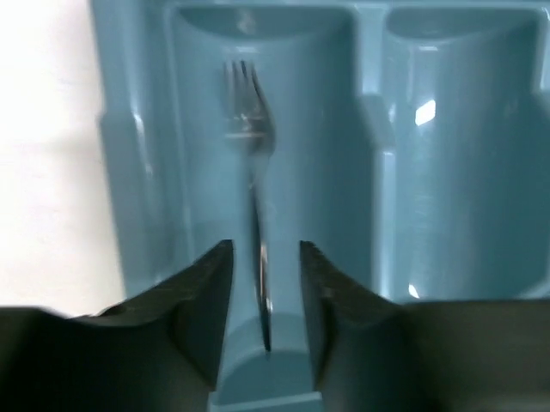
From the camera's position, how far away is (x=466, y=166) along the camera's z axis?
25.7 cm

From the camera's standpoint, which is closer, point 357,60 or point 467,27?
point 357,60

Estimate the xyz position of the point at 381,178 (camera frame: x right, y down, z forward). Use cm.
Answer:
(5.7, -1.8, 18.4)

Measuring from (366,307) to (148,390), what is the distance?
0.047 m

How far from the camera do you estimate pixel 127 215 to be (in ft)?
0.498

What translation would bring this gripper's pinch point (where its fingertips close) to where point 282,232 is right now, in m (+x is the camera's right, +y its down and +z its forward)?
(0.009, 0.000, 0.106)

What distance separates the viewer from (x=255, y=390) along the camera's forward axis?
0.782 ft

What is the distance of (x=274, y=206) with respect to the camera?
0.820 ft

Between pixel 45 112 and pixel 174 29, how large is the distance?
0.113 m

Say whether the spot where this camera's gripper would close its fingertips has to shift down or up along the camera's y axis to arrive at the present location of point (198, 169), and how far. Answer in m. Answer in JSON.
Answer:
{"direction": "up", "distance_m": 0.043}

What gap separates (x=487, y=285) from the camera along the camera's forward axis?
26.1cm

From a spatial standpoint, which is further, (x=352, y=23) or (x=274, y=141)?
(x=274, y=141)

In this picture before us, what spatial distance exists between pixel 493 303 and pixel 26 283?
0.965 ft

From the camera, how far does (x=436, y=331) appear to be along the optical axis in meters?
0.032

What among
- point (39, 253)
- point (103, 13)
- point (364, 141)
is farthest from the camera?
point (39, 253)

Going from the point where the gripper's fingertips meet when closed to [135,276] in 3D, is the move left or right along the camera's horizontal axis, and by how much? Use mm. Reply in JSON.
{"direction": "left", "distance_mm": 61}

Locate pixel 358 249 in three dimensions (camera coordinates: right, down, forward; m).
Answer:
(0.051, 0.024, 0.210)

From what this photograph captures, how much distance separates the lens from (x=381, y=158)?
0.182 m

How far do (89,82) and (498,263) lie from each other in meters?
0.319

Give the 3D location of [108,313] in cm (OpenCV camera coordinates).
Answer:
(-3.7, 2.3, 7.3)

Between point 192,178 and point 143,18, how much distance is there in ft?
0.301

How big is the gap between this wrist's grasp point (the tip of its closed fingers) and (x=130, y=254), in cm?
6.3

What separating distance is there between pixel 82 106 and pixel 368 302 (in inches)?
9.01

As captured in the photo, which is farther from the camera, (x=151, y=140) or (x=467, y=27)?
(x=467, y=27)

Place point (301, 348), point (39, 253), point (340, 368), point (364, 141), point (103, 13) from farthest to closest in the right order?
point (301, 348)
point (39, 253)
point (364, 141)
point (103, 13)
point (340, 368)

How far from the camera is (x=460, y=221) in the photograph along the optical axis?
266mm

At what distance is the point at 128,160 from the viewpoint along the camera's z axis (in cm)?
14.6
